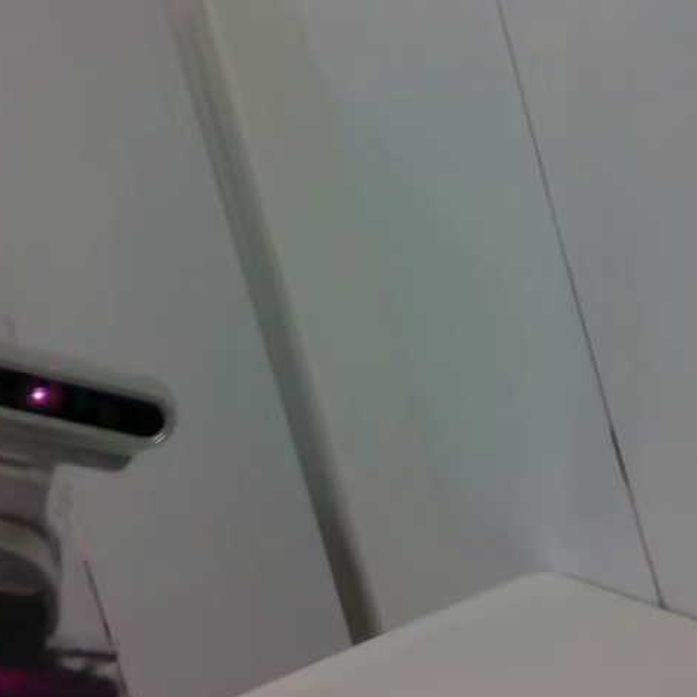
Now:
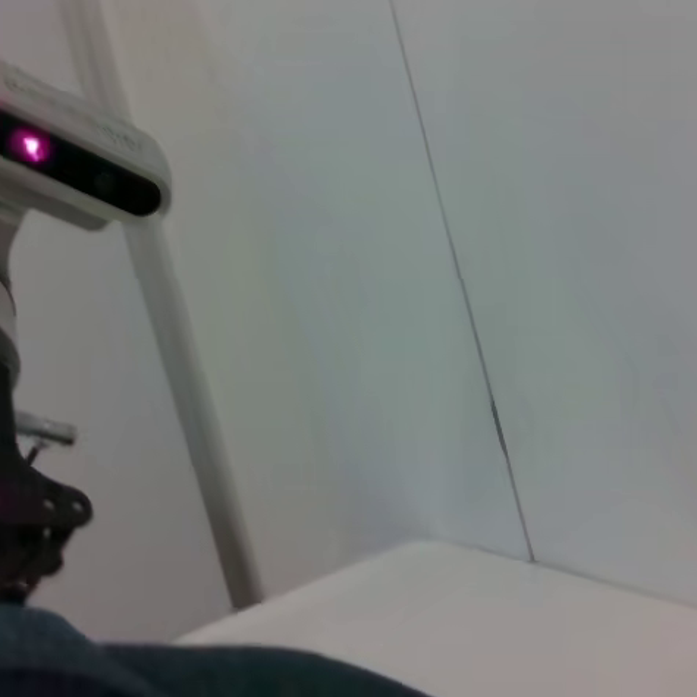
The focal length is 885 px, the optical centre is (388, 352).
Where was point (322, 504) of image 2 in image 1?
[433, 525]
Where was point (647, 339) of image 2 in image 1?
out of view
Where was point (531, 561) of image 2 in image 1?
[660, 605]
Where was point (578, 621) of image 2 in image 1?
out of view
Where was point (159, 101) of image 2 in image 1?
[270, 122]
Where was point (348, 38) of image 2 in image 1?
[460, 59]
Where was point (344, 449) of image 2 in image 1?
[456, 473]
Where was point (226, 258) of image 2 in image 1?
[336, 277]
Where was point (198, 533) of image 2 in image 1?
[310, 544]
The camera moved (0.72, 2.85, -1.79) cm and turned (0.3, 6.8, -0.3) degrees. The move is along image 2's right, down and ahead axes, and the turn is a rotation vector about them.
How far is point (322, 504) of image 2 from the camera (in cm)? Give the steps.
Match in image 1: (433, 525)
Lens distortion: small
Without the rotation = (433, 525) rotated by (-0.3, -6.8, 0.3) degrees = (327, 530)
Shift in y = 530 - 504 = 26 px
Pixels from centre = 530 - 352 = 178 px
Depth = (focal length * move down - pixels from centre * move ahead) / shift = (885 * 2.85 - 178 * (-1.79)) / 26 = (2522.25 - (-318.62)) / 26 = 2840.87 / 26 = 109.3 cm
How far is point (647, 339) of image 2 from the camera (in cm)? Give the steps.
Match in image 1: out of view, so can't triangulate
Estimated depth: about 57.9 cm
